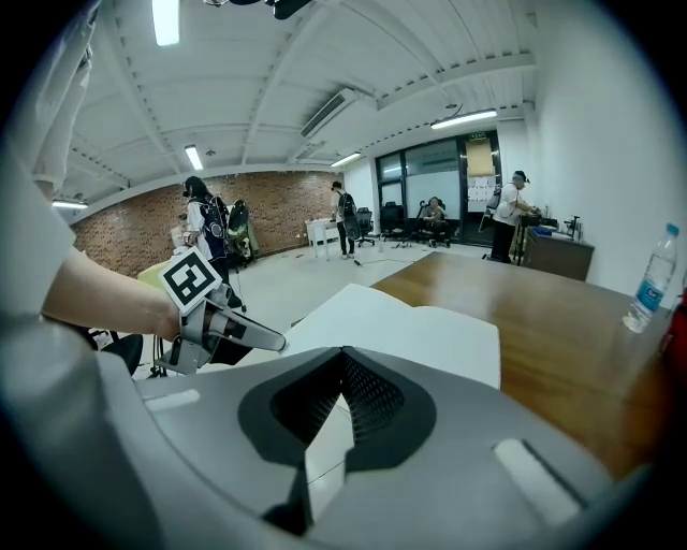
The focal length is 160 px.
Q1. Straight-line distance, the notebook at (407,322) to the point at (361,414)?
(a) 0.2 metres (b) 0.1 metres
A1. a

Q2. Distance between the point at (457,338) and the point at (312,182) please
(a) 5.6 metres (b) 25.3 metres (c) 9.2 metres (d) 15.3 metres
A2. a

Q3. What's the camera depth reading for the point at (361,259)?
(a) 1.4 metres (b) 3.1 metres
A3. b

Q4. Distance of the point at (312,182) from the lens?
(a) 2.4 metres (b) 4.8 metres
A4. b

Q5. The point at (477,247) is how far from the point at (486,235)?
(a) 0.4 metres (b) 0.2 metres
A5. a

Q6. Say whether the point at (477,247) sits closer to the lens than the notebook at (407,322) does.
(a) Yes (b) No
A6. b

